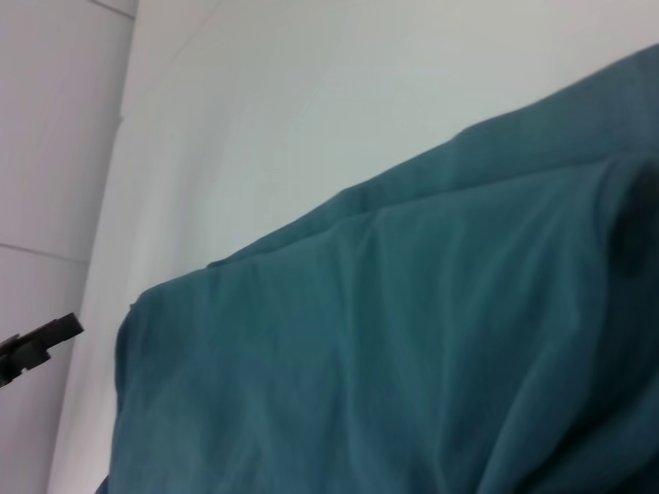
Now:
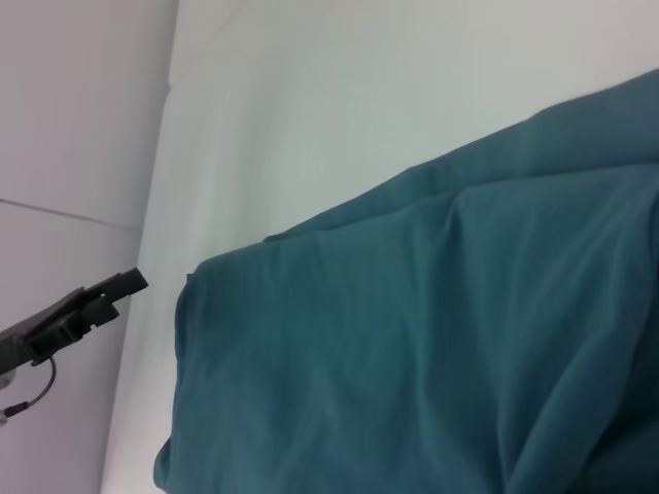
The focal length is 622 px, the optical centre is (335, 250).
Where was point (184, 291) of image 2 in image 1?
[126, 322]
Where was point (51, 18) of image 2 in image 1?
[2, 49]
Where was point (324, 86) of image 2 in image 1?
[267, 113]
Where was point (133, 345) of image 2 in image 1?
[76, 381]
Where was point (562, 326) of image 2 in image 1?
[480, 336]
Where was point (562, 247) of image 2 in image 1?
[479, 258]
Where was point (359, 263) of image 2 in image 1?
[295, 285]
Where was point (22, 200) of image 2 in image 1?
out of view
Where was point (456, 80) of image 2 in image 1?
[388, 103]
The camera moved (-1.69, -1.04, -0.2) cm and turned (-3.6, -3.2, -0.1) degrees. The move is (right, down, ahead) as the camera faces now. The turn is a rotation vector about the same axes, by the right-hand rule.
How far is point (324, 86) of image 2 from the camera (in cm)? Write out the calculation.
Same point in image 1: (267, 113)
Lens distortion: small
With the camera's turn undone = (267, 113) rotated by (3.6, 3.2, 0.1) degrees = (301, 72)
Parallax in x = 301 − 324 = -23 px
Pixels from centre = 301 − 335 = -34 px
Depth = (focal length × move right − pixels from centre × move ahead) / parallax = (622 × (-1.69) − (-34) × (-0.2)) / (-23) = (-1051.18 − 6.8) / (-23) = -1057.98 / (-23) = 46.0 cm
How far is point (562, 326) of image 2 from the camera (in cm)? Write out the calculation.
Same point in image 1: (480, 336)
Lens distortion: small
With the camera's turn undone = (480, 336) rotated by (3.6, 3.2, 0.1) degrees = (516, 298)
Parallax in x = 516 − 562 = -46 px
Pixels from centre = 516 − 335 = 181 px
Depth = (focal length × move right − pixels from centre × move ahead) / parallax = (622 × (-1.69) − 181 × (-0.2)) / (-46) = (-1051.18 − (-36.2)) / (-46) = -1014.98 / (-46) = 22.1 cm
